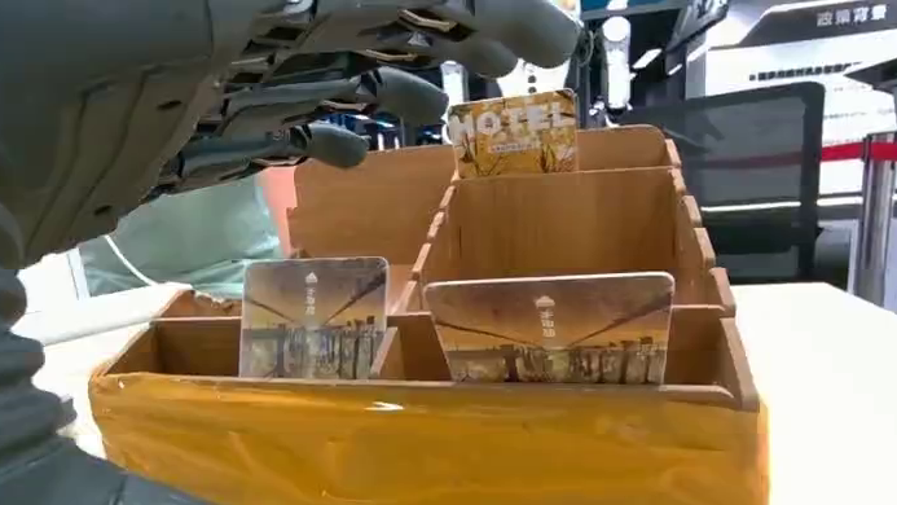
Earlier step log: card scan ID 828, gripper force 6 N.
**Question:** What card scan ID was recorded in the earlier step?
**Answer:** The recorded card scan ID was 828.

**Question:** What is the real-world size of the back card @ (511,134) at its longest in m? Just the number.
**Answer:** 0.06

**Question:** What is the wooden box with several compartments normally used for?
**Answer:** It is normally used for holding and sorting small items.

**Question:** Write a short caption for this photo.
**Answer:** Robot hand above cards in a wooden organizer

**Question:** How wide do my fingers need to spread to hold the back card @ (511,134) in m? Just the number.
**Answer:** 0.04

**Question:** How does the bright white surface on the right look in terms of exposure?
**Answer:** It looks overexposed, with little detail visible.

